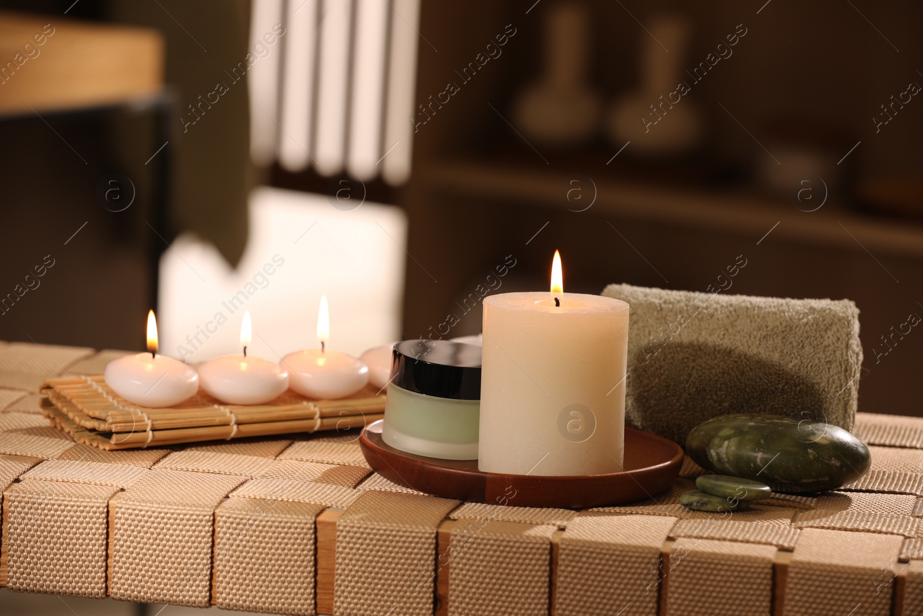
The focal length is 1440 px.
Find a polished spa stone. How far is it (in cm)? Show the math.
Pixel: (778, 452)
Opposite edges: (686, 440), (870, 463)
Size in the image = √((870 − 686)² + (463 − 440)²) = 185 px
Physical size ≈ 9.3 cm
Distance = focal length × physical size ÷ size in the image = 1440 × 9.3 ÷ 185 = 72.4 cm
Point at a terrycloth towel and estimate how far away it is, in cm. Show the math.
Pixel: (738, 358)
Opposite edges: (629, 357), (861, 360)
Size in the image = √((861 − 629)² + (360 − 357)²) = 232 px
Physical size ≈ 12.6 cm
Distance = focal length × physical size ÷ size in the image = 1440 × 12.6 ÷ 232 = 78.2 cm
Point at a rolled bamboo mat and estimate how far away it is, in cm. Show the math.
Pixel: (194, 417)
Opposite edges: (44, 414), (382, 417)
Size in the image = √((382 − 44)² + (417 − 414)²) = 338 px
Physical size ≈ 18.3 cm
Distance = focal length × physical size ÷ size in the image = 1440 × 18.3 ÷ 338 = 78.0 cm
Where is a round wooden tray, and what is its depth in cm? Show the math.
Pixel: (531, 489)
Opposite edges: (367, 461), (675, 477)
Size in the image = √((675 − 367)² + (477 − 461)²) = 308 px
Physical size ≈ 14.9 cm
Distance = focal length × physical size ÷ size in the image = 1440 × 14.9 ÷ 308 = 69.7 cm
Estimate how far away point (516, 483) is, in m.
0.684
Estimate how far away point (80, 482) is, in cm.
70.0
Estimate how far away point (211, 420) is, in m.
0.767
